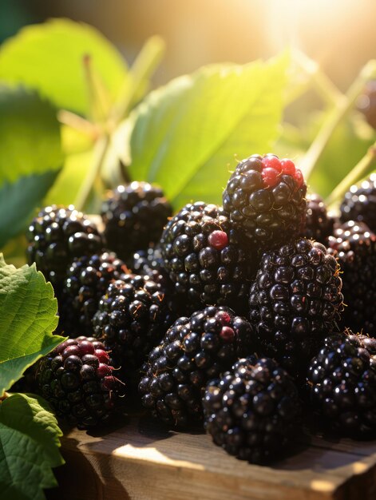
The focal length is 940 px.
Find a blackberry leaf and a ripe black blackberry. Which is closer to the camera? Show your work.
Blackberry leaf: at (206, 127), depth ≈ 25.1 cm
Ripe black blackberry: at (295, 302), depth ≈ 19.1 cm
Depths: 19.1 < 25.1
Closer: ripe black blackberry
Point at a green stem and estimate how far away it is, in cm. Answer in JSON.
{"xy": [138, 77], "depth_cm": 30.8}
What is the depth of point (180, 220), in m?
0.206
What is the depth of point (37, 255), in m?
0.224
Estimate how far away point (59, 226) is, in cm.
22.3
